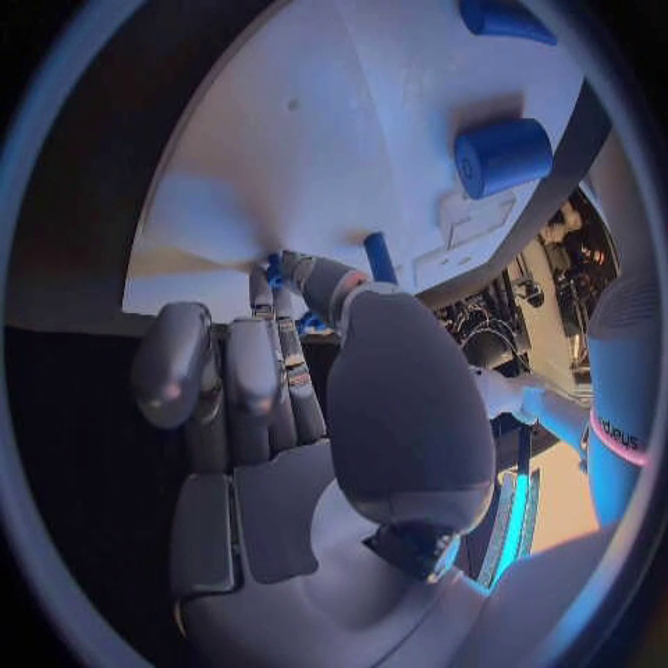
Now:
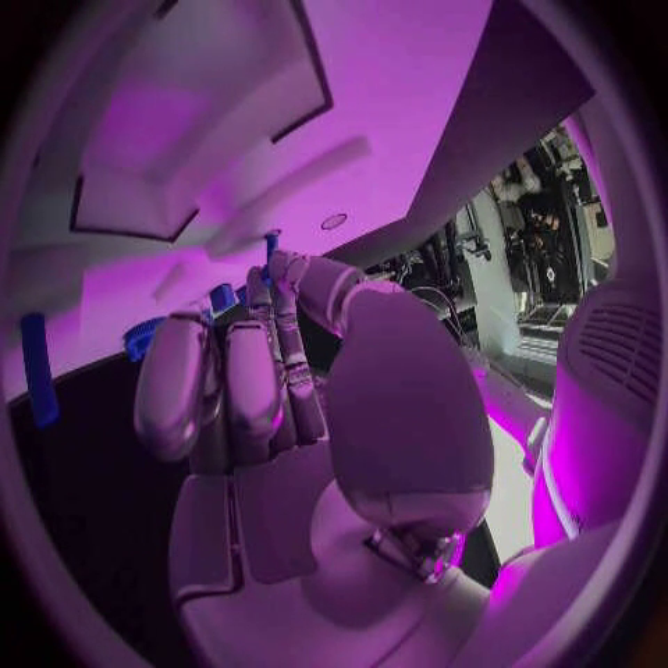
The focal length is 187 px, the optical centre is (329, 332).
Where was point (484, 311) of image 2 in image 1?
[539, 361]
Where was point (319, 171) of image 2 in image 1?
[475, 237]
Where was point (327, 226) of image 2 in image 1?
[458, 263]
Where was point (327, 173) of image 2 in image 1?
[476, 238]
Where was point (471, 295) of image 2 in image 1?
[525, 339]
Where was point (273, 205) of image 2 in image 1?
[456, 247]
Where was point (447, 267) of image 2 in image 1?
[507, 309]
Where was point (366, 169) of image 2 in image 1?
[486, 236]
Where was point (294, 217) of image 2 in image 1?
[455, 255]
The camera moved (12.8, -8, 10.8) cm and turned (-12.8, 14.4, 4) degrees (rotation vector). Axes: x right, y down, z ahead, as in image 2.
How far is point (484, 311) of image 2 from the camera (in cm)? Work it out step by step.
Same point in image 1: (539, 361)
Lens distortion: too large to triangulate
Depth by eye ≈ 214.0 cm
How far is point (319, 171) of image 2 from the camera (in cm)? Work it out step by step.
Same point in image 1: (475, 237)
Lens distortion: too large to triangulate
Depth by eye ≈ 8.2 cm
